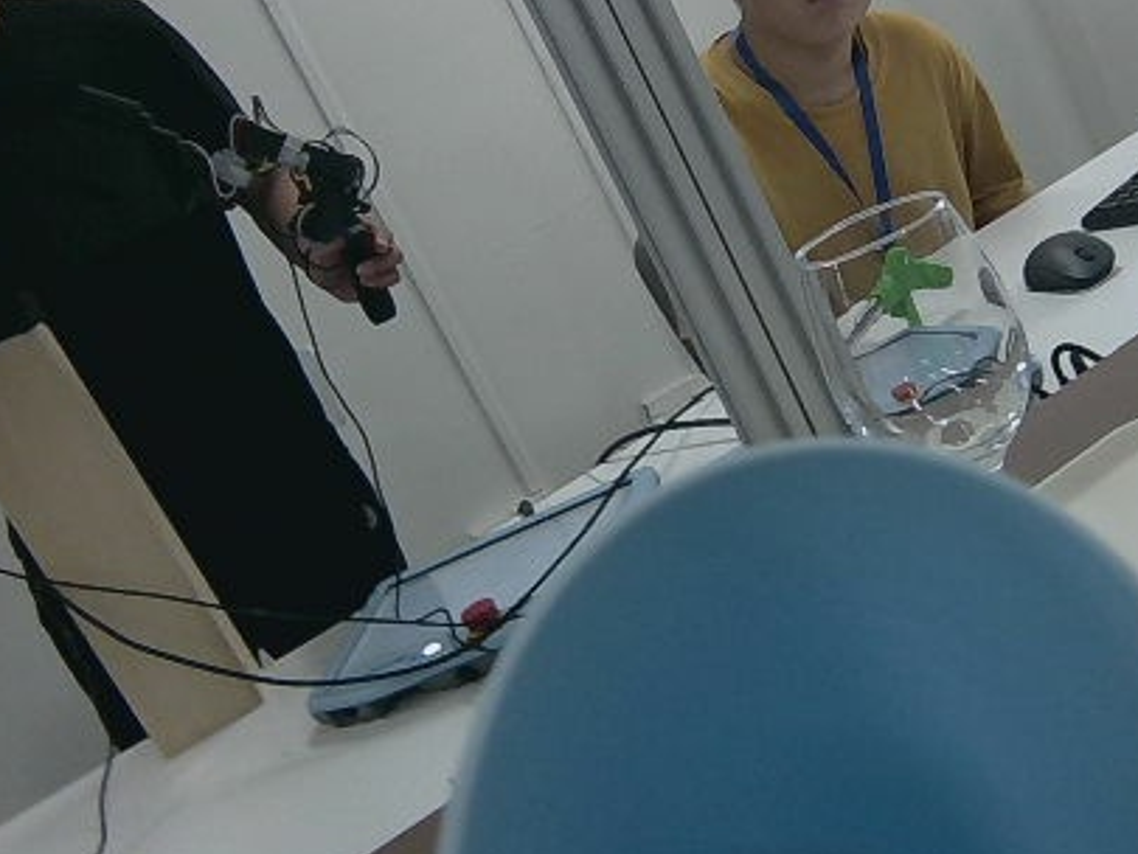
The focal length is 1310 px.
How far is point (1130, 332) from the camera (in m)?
1.060
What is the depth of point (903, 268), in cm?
47.2
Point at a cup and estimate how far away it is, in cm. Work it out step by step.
Pixel: (920, 344)
Opposite edges: (829, 380), (1010, 305)
Apparent size = sqrt((1010 - 829)^2 + (380 - 305)^2) = 196 px
Actual size: about 7.3 cm
Distance from the camera = focal length * actual size / apparent size = 1310 * 7.3 / 196 = 48.8 cm
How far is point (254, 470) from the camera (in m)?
1.477
